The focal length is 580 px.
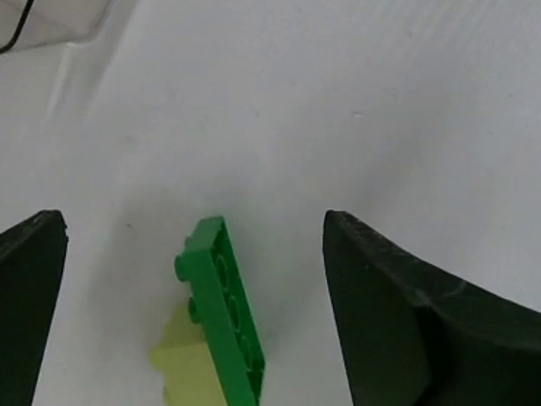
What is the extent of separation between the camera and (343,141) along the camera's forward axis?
0.653 ft

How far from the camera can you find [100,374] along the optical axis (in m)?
0.239

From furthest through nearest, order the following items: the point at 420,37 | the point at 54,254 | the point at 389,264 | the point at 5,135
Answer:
the point at 5,135, the point at 420,37, the point at 54,254, the point at 389,264

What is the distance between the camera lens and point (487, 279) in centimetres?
21.2

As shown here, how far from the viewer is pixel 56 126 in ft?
0.672

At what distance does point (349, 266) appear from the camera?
0.419 ft

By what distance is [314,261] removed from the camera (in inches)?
8.45

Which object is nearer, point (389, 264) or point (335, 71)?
point (389, 264)

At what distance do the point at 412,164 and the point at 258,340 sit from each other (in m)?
0.088

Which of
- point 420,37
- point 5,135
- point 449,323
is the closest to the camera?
point 449,323

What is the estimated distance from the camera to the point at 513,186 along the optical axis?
0.657 ft

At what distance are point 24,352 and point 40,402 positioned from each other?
0.146 metres

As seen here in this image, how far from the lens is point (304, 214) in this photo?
20.9cm

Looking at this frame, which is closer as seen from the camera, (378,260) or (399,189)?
(378,260)

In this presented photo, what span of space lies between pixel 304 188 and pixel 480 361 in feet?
0.460

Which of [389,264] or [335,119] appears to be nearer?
[389,264]

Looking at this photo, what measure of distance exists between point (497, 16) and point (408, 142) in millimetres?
48

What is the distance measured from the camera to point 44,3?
19.0 cm

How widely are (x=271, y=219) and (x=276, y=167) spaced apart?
19 millimetres

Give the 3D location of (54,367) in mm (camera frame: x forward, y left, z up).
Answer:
(239, 91, -69)

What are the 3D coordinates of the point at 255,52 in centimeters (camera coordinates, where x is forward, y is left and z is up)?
(19.1, 0.5, 5.1)

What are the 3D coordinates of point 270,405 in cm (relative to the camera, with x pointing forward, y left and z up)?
(23.6, 0.1, -8.0)
